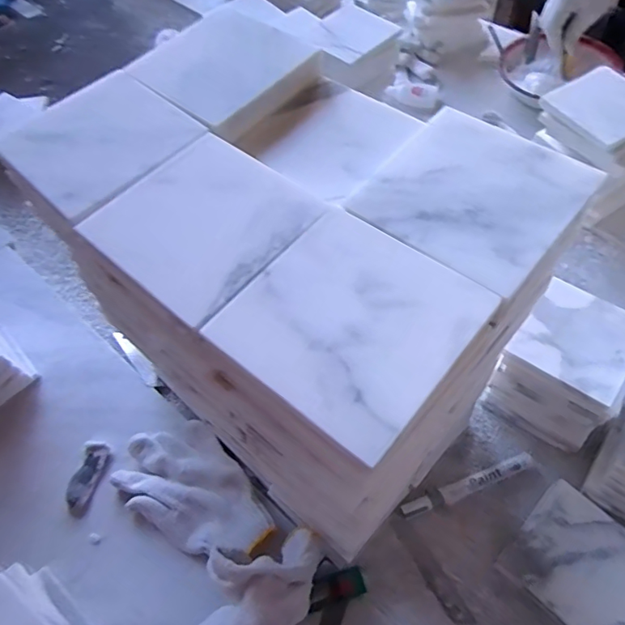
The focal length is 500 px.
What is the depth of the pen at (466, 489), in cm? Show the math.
Opposite edges: (400, 514), (533, 460)
True size across the view ≈ 14.5 cm
Size in the image = √((533 - 400)² + (514 - 460)²) = 144 px
Depth = focal length · true size / size in the image = 500 · 14.5 / 144 = 50.3 cm
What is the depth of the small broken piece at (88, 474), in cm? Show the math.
Opposite edges: (103, 442), (71, 514)
True size across the view ≈ 8.4 cm
Size in the image = √((103 - 71)² + (514 - 442)²) = 79 px
Depth = focal length · true size / size in the image = 500 · 8.4 / 79 = 53.2 cm
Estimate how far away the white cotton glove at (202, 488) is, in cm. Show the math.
Opposite edges: (144, 432), (242, 553)
True size across the view ≈ 15.7 cm
Size in the image = √((242 - 144)² + (553 - 432)²) = 156 px
Depth = focal length · true size / size in the image = 500 · 15.7 / 156 = 50.3 cm
